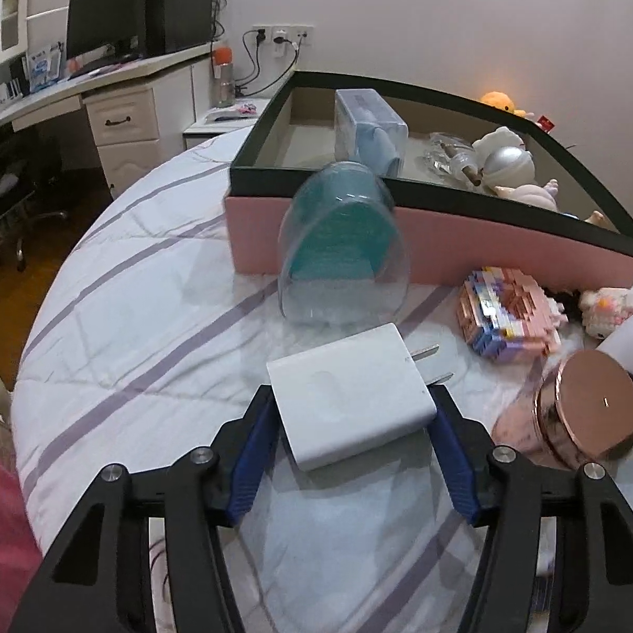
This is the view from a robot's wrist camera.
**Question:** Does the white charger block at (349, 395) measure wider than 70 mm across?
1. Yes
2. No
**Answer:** 2

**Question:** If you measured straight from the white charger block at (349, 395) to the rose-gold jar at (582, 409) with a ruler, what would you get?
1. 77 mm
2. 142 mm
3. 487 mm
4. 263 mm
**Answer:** 1

